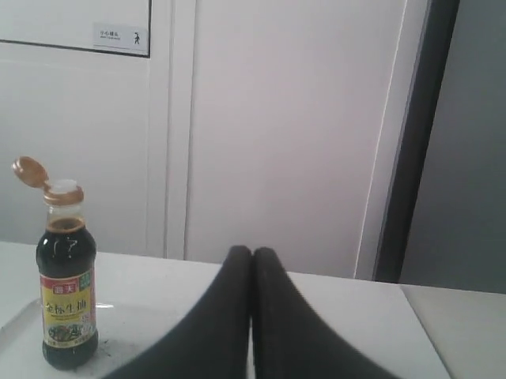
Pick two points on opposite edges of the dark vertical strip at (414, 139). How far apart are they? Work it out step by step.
Actual size ≈ 6.7 cm
Endpoints: (402, 137), (427, 142)
Apparent size = √((427 − 402)² + (142 − 137)²) = 25 px
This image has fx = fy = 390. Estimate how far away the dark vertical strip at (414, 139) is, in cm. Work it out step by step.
Distance from the camera = focal length × actual size ÷ apparent size = 390 × 6.7 ÷ 25 = 104.5 cm
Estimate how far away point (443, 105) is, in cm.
100.0
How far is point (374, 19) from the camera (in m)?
1.024
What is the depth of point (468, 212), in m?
0.910
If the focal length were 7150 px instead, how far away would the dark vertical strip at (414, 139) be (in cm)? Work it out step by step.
Distance from the camera = focal length × actual size ÷ apparent size = 7150 × 6.7 ÷ 25 = 1916.2 cm
